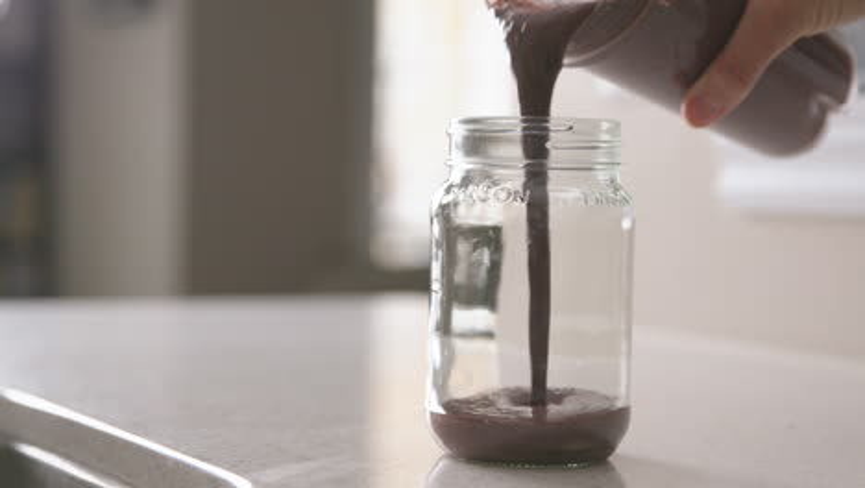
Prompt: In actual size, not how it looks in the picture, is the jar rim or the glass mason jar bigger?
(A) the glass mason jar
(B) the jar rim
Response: A

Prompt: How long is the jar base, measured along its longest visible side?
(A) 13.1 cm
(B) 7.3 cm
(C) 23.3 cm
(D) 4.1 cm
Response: B

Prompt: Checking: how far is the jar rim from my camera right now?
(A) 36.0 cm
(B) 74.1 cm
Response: B

